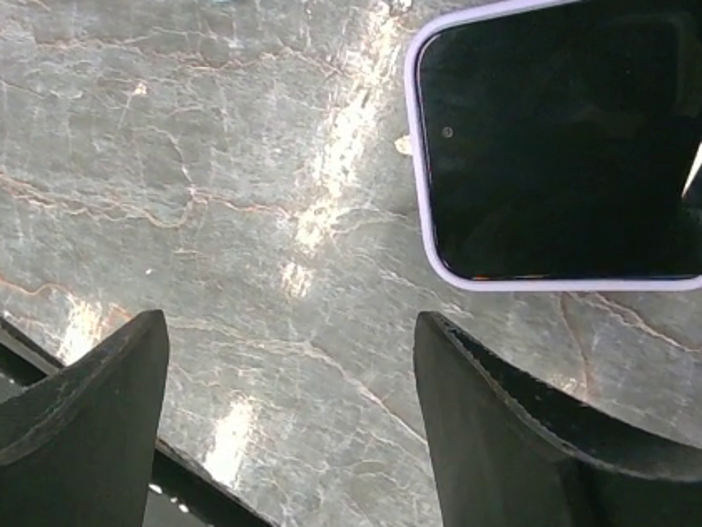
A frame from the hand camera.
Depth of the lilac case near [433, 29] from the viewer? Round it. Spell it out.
Seventeen centimetres
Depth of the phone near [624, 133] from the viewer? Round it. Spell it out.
Sixteen centimetres
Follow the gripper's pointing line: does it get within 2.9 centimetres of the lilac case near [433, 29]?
No
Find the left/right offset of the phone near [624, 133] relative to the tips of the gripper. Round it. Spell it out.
Right by eight centimetres
